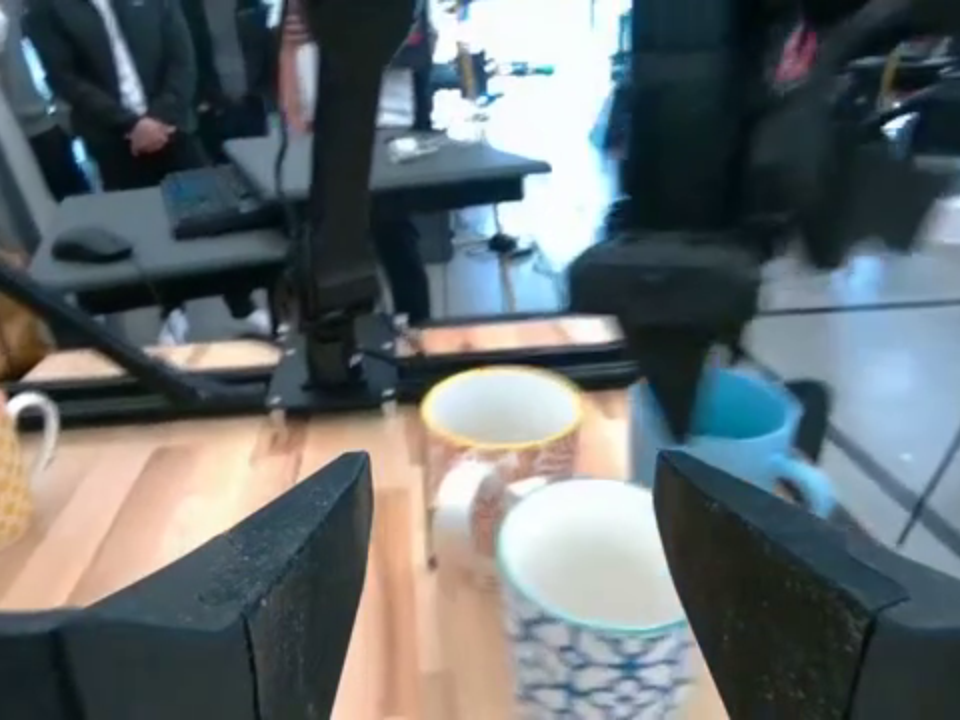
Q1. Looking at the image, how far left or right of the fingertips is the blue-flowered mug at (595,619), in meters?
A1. For the blue-flowered mug at (595,619): 0.037 meters right.

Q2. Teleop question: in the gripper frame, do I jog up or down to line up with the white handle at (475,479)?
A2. Move down.

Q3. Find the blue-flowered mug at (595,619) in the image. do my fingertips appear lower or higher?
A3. The fingertips are higher in the image.

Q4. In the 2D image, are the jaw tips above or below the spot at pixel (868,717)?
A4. In the 2D image, the jaw tips are above the spot at pixel (868,717).

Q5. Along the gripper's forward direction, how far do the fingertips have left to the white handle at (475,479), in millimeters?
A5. Around 170 millimeters to go.

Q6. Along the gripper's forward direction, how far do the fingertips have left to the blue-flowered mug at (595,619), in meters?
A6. Looks like 0.084 meters.

